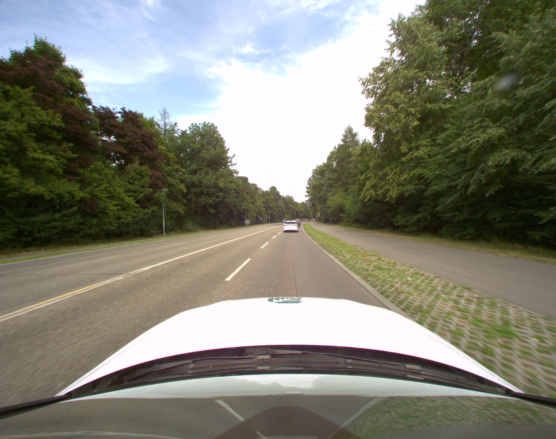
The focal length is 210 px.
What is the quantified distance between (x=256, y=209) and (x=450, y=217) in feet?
220

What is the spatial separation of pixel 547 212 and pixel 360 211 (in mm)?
18815

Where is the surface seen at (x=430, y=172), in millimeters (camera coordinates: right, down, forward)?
(8567, -2635, 11990)

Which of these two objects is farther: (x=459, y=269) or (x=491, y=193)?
(x=491, y=193)

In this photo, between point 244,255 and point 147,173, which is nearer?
point 244,255

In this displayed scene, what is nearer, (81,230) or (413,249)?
(413,249)

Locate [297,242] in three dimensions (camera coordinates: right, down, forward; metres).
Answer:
(1.02, 1.61, 13.75)

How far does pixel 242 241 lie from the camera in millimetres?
14709

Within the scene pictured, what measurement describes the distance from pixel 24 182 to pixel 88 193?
4.07 m

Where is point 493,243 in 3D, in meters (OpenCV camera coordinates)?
(9.36, 1.11, 9.21)

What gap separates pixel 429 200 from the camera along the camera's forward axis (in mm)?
13967

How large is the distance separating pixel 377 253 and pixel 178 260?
7.83m

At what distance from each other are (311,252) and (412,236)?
31.0ft

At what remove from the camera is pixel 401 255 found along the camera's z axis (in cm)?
808

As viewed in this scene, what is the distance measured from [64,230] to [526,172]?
25.6 metres

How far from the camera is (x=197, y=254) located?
929 cm

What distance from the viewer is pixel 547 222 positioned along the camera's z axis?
25.3ft

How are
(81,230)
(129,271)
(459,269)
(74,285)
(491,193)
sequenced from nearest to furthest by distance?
(74,285)
(459,269)
(129,271)
(491,193)
(81,230)

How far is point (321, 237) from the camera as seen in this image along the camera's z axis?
17402 millimetres

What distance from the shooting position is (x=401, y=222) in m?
16.7

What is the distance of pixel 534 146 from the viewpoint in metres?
7.25

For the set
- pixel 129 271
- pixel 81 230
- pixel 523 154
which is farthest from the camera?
pixel 81 230

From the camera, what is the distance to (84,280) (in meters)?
5.38
